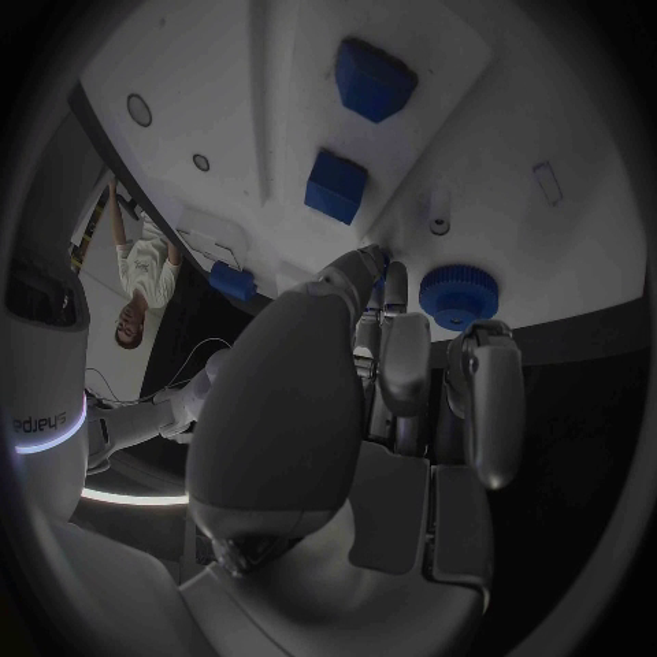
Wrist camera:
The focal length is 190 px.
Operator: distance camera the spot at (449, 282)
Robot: It's roughly 10.2 centimetres from the lens.
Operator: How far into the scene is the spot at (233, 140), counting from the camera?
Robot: I'd say 6.4 centimetres.
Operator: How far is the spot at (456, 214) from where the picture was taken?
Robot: Estimated at 7.3 centimetres.
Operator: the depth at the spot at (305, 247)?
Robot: About 14.2 centimetres from the camera.
